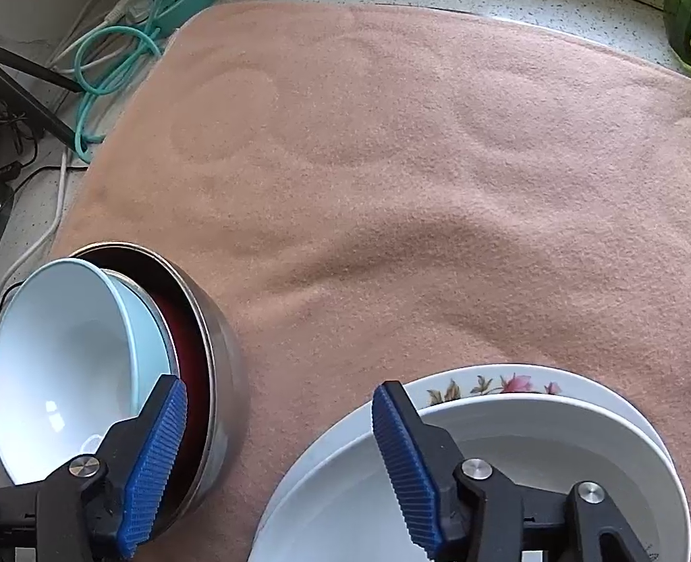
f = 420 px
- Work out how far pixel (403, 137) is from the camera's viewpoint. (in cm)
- Estimated at 23.0 cm.
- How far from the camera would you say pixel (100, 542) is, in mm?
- It's roughly 54 mm from the lens.
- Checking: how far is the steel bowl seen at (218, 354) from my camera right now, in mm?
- About 151 mm from the camera.
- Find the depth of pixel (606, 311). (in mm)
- Somewhere near 174 mm.
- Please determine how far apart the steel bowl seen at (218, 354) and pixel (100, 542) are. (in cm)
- It's about 9.9 cm.
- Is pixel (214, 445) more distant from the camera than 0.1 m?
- Yes.
